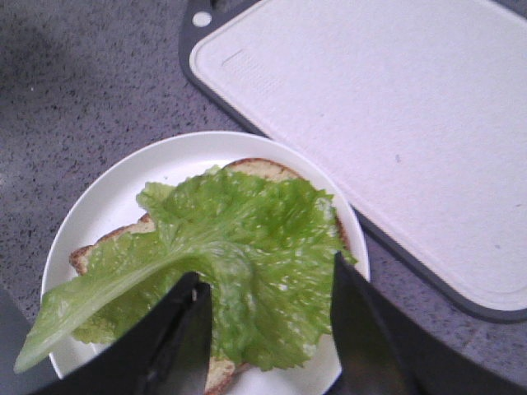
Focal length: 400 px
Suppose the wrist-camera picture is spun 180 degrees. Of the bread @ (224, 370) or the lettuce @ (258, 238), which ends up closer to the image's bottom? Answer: the lettuce
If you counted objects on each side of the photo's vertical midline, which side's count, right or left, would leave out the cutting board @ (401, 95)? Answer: left
